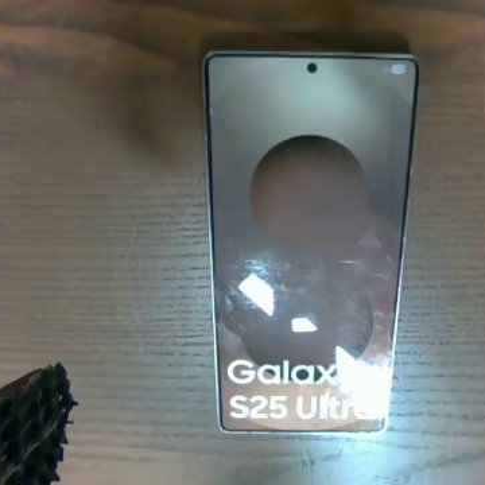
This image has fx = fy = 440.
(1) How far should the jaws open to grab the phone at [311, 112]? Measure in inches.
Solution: 3.0 in
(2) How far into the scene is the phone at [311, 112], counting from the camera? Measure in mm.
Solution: 156 mm
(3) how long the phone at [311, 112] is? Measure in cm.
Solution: 15.9 cm
